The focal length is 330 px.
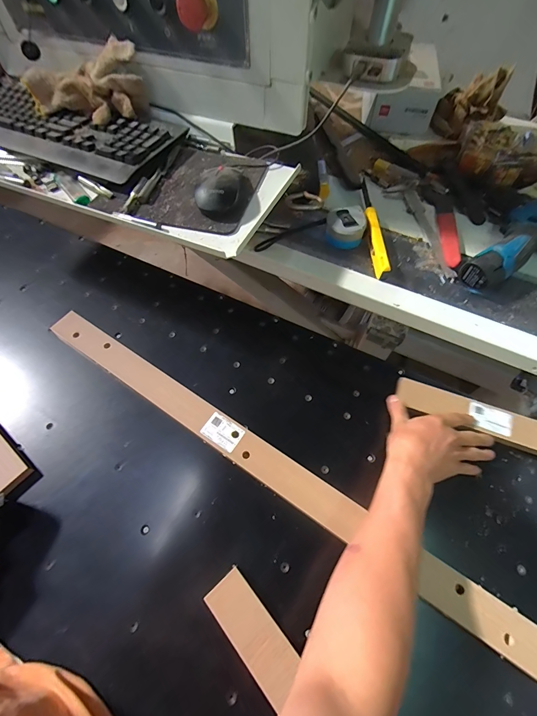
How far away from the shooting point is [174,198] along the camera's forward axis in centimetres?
45.6

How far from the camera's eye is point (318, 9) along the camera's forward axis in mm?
375

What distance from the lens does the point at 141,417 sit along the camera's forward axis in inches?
21.25

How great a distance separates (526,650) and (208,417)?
0.490 metres

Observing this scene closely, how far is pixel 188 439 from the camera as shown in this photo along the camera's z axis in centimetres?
51.8

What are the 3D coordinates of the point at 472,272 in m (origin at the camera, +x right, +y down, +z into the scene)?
(0.299, -0.125, 0.478)

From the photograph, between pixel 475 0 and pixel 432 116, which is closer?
pixel 432 116

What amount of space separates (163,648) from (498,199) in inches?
33.49

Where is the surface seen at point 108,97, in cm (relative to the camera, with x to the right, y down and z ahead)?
(-23.7, -38.7, 48.5)

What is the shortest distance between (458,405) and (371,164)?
0.484 meters

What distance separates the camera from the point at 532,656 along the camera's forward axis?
0.382m

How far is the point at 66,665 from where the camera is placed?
0.384 m

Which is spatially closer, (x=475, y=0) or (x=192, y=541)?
(x=192, y=541)

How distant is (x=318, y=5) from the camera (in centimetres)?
37.4

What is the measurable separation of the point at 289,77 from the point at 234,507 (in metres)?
0.592

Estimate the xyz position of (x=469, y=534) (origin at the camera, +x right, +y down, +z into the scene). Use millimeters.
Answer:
(283, 248, 461)

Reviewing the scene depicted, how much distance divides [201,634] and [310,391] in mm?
362

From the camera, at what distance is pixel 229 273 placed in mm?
1137

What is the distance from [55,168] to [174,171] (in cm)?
19.1

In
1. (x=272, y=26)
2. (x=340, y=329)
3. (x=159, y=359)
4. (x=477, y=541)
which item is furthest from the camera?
(x=340, y=329)

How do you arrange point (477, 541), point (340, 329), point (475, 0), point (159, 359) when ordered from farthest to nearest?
point (475, 0), point (340, 329), point (159, 359), point (477, 541)

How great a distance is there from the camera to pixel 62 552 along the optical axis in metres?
0.449

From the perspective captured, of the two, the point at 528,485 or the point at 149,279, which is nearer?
the point at 528,485
